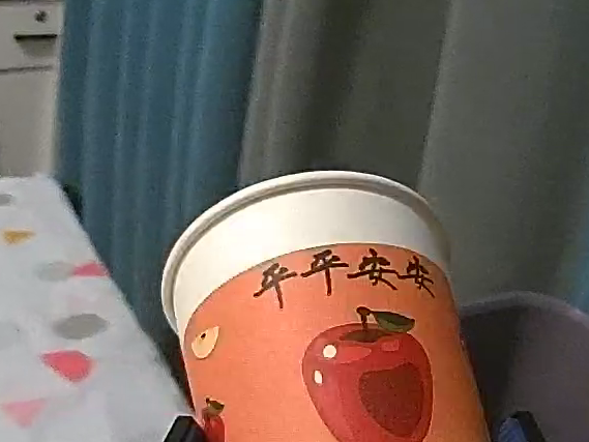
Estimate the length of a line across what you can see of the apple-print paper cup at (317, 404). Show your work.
True size: about 5.0 cm
Endpoints: (206, 433), (469, 366)
Size in the image = sqrt((469 - 206)^2 + (433 - 366)^2) = 271 px
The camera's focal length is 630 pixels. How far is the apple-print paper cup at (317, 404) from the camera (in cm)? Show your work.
Distance = focal length * true size / size in the image = 630 * 5.0 / 271 = 11.6 cm
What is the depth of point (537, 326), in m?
0.386
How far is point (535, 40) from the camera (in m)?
0.333
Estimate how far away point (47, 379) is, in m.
0.294
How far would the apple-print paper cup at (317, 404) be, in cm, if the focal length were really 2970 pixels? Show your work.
Distance = focal length * true size / size in the image = 2970 * 5.0 / 271 = 54.8 cm
